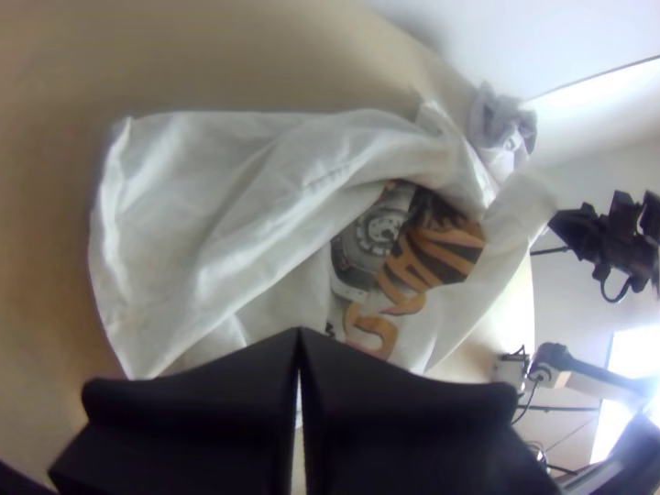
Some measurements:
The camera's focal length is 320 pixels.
<question>How do the surface at (162, 133) and the surface at (322, 29) compare, which is closer to the camera?</question>
<answer>Out of the surface at (162, 133) and the surface at (322, 29), closest to the camera is the surface at (162, 133).</answer>
<question>Roughly how much farther back than the surface at (167, 343) is the surface at (246, 115)?</question>
<answer>The range offset of the surface at (246, 115) beyond the surface at (167, 343) is 11.1 centimeters.</answer>
<question>how far away is the surface at (196, 103) from the camera in this shot</question>
<answer>The estimated depth of the surface at (196, 103) from the camera is 24.2 centimeters.</answer>
<question>the camera and the surface at (196, 162) more than 9 centimeters apart?</question>
<answer>yes</answer>
<question>The surface at (196, 103) and the surface at (94, 74): distance?</question>
<answer>The 3D distance between the surface at (196, 103) and the surface at (94, 74) comes to 10.1 centimeters.</answer>
<question>How far is the surface at (322, 29) away from the surface at (196, 162)?</question>
<answer>The surface at (322, 29) and the surface at (196, 162) are 30.0 centimeters apart.</answer>
<question>How far away does the surface at (94, 74) sit from the point where this was shot?</question>
<answer>Relative to the camera, the surface at (94, 74) sits at a depth of 18.3 centimeters.</answer>
